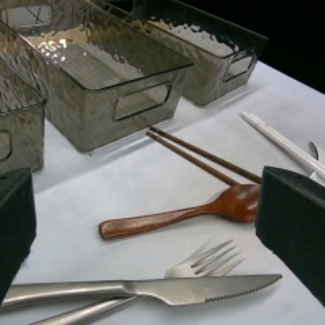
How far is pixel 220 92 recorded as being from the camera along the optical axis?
17.62 inches

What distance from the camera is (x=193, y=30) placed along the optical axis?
1.705ft

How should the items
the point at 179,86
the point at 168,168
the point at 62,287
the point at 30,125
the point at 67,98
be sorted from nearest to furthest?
the point at 62,287
the point at 30,125
the point at 67,98
the point at 168,168
the point at 179,86

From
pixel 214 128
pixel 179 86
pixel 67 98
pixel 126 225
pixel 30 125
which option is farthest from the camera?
pixel 214 128

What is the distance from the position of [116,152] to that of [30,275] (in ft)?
0.513

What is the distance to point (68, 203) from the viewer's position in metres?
0.250

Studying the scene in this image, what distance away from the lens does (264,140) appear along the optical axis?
411 mm

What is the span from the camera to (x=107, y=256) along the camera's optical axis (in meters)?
0.226

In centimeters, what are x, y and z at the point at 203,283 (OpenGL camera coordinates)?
(2.9, -8.8, -21.8)

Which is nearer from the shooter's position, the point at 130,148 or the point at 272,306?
the point at 272,306

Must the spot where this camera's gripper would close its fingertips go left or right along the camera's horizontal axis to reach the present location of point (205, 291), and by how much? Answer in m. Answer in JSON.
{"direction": "right", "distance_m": 0.035}

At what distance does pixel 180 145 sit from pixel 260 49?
0.231 meters

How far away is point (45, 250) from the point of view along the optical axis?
21.4 centimetres

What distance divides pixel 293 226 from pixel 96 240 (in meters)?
0.178

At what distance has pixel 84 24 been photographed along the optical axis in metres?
0.460

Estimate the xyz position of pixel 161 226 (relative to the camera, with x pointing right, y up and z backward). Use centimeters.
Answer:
(-0.1, -5.6, -25.7)

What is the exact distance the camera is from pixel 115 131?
315mm

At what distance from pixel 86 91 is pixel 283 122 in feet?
1.051

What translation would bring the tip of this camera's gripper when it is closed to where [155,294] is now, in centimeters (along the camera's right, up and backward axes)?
(0.0, -8.4, -9.0)

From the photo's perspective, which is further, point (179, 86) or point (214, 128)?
point (214, 128)

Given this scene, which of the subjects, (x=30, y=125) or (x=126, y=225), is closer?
(x=30, y=125)

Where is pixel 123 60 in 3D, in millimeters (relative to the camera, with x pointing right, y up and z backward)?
(-57, 148, -420)

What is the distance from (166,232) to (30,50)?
0.754 feet

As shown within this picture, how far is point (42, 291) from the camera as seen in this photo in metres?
0.188

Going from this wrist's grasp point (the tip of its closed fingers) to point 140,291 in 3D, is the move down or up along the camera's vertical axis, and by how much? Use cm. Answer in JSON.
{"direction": "down", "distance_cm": 8.3}

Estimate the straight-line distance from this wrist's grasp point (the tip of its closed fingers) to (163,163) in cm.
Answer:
21.1

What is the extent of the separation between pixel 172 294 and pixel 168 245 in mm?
49
